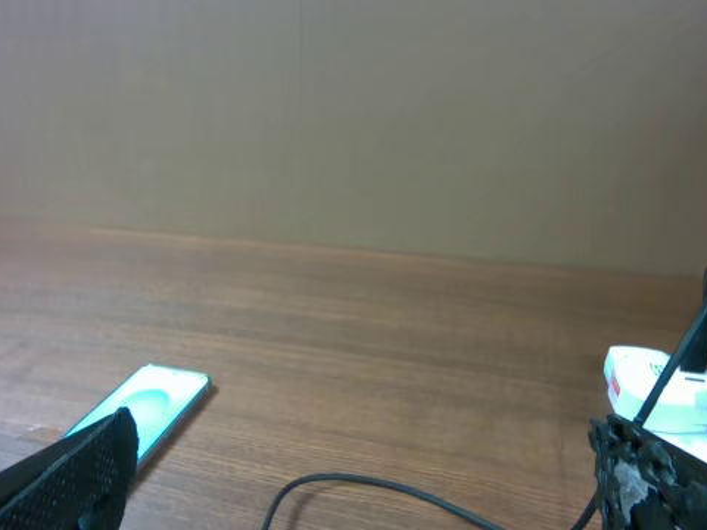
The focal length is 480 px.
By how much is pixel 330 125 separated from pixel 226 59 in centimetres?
15.3

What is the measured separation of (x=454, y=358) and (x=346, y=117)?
32.7 cm

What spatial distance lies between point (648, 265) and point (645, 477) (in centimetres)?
59.7

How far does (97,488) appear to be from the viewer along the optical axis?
83mm

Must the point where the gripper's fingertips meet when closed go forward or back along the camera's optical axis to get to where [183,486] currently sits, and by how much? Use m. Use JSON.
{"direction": "forward", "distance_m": 0.213}

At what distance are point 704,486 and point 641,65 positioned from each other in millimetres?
556

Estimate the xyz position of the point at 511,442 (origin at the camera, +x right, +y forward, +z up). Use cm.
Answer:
(11.3, 33.7, -12.7)

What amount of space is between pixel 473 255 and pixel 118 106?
52.0 cm

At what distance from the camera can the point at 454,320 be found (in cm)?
48.7

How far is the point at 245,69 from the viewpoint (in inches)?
23.40

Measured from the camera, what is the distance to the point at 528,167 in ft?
1.85

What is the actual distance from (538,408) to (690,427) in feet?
0.33

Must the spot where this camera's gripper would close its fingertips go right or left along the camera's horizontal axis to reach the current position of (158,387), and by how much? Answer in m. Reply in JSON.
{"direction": "left", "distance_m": 0.157}

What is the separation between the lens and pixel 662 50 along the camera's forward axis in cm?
48.4

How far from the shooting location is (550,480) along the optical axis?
1.009 ft

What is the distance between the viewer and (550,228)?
58.9 centimetres

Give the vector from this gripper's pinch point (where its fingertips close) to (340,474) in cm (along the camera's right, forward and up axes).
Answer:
(-1.1, 21.9, -10.3)

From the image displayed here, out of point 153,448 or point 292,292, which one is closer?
point 153,448

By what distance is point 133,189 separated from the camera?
2.315ft

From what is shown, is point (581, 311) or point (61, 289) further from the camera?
point (61, 289)

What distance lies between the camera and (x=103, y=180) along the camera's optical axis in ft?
2.33

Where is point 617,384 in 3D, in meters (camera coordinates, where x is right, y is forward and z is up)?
(0.187, 0.331, -0.085)

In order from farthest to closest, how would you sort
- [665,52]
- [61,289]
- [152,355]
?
[61,289] → [665,52] → [152,355]

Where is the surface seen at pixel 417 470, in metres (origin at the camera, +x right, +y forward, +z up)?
(0.043, 0.317, -0.137)

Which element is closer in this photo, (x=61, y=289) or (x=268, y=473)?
(x=268, y=473)

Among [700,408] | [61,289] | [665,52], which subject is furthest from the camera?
[61,289]

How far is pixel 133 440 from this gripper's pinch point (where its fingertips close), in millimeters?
46
